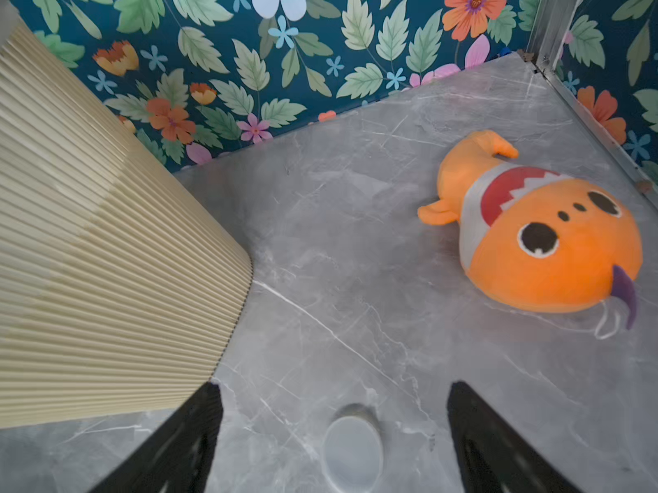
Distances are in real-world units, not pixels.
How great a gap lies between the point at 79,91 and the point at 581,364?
41.1 centimetres

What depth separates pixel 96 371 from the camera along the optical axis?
20.0 cm

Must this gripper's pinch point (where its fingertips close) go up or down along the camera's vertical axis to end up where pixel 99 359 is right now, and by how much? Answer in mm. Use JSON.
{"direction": "down", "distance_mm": 28}

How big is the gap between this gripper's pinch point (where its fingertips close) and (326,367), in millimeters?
208

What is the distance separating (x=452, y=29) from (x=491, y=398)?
438 millimetres

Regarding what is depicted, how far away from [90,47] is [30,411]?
1.378ft

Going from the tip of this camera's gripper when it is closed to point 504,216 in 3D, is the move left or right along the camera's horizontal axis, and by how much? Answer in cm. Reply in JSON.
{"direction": "right", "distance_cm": 13.5}

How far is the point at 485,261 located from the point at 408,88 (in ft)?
1.096

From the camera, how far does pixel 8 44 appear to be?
13.1cm

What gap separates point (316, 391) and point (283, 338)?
0.218 feet

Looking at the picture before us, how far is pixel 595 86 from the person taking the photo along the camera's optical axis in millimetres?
340

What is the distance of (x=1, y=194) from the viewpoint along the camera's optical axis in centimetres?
13.4

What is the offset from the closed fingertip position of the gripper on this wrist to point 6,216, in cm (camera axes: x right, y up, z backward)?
(-16.3, 6.3, -4.1)

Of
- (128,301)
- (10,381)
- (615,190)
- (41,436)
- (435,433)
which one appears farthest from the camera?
(41,436)

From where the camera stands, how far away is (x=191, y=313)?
0.270 m

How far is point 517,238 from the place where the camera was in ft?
0.664

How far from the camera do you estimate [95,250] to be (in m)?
0.178

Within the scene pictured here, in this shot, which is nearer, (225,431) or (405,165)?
(225,431)

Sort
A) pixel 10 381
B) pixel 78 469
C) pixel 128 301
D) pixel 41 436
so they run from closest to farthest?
1. pixel 10 381
2. pixel 128 301
3. pixel 78 469
4. pixel 41 436

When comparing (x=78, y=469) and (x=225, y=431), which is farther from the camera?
(x=78, y=469)

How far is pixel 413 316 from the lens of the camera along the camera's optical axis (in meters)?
0.288

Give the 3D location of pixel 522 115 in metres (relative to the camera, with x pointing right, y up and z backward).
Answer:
(0.251, 0.159, -0.358)

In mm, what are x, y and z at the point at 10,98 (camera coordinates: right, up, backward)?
(-157, 68, -132)

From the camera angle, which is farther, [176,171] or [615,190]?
[176,171]

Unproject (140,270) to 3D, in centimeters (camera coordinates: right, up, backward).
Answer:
(-14.5, -1.7, -21.1)

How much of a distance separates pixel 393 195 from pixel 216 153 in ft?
1.170

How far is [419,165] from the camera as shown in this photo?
14.51 inches
